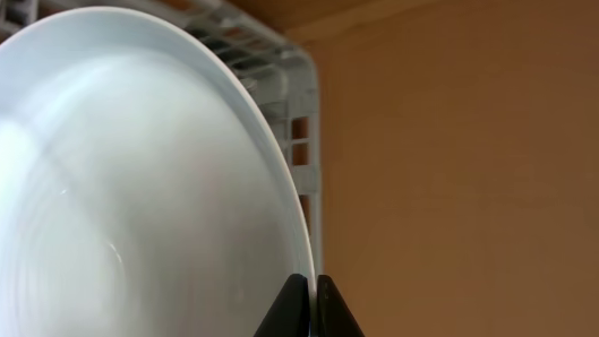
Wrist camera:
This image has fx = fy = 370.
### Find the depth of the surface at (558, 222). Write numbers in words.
Thirteen inches

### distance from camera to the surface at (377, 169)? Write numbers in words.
Seventeen inches

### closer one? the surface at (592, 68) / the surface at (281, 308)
The surface at (281, 308)

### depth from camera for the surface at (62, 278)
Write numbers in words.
Six inches

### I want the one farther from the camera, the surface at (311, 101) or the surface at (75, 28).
The surface at (311, 101)

